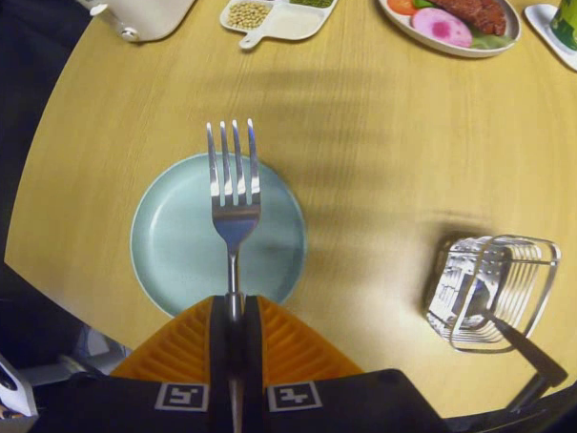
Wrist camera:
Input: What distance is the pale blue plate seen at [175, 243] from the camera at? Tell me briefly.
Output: It's roughly 34 centimetres from the lens.
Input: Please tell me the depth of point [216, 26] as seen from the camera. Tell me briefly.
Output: Looks like 37 centimetres.
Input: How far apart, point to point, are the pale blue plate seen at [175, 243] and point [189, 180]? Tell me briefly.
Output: Straight line: 8 centimetres.
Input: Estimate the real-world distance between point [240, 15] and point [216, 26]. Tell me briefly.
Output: Around 5 centimetres, point to point.
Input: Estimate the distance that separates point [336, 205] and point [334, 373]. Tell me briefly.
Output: Best guess: 24 centimetres.
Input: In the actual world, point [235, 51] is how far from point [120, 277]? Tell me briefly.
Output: Roughly 38 centimetres.
